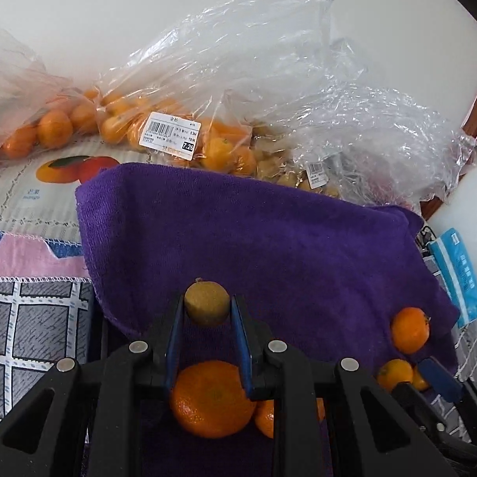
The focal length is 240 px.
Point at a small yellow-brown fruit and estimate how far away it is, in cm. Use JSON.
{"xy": [206, 301], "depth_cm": 11.0}
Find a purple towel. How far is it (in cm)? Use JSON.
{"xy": [269, 242], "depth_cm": 18.7}
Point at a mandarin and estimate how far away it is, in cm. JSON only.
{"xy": [212, 399], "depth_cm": 8.5}
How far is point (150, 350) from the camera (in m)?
0.074
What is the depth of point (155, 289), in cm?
14.0
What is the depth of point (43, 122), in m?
0.177
